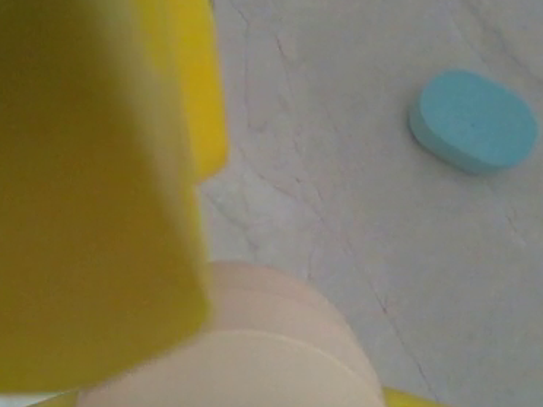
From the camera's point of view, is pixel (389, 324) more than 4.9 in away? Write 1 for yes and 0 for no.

1

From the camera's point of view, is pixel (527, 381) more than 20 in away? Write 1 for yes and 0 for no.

0

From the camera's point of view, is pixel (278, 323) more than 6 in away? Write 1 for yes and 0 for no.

0

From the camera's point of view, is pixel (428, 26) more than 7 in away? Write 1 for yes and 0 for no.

1

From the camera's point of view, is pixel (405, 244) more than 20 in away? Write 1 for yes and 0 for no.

0

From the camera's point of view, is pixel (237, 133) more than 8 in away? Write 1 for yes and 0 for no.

1

